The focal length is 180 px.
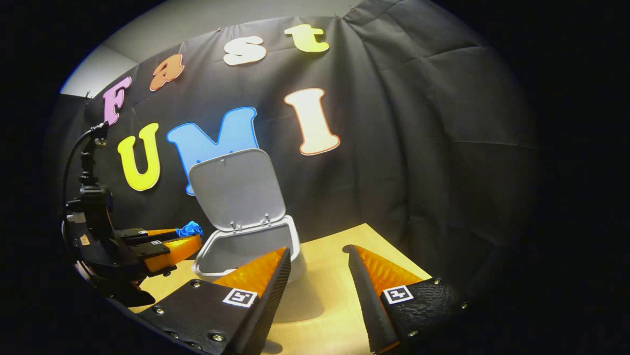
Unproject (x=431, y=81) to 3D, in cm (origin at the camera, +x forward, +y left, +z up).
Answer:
(47.6, -47.5, 45.0)

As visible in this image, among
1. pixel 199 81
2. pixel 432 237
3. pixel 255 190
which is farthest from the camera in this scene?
pixel 432 237

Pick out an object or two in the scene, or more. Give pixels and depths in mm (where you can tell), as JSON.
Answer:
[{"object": "bin", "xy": [248, 248], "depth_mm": 394}, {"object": "paper", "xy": [190, 229]}, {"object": "table", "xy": [323, 301], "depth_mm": 371}]

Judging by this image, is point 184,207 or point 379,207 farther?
point 379,207

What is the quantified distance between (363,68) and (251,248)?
3.149 ft

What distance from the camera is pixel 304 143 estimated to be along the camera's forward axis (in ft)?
2.16

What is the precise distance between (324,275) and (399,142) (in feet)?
2.31

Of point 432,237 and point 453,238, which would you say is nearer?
point 453,238

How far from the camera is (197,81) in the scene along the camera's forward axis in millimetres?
486

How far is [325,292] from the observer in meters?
0.41

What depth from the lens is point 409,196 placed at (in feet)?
2.42

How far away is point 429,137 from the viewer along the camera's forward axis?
587 mm

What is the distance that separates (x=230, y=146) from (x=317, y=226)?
1.682 feet

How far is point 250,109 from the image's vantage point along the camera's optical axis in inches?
22.66

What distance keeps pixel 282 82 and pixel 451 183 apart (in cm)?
84.1

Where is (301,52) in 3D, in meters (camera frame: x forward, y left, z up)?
(0.599, 0.069, 0.661)

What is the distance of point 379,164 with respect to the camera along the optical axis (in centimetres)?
73.6

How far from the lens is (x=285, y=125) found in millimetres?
628
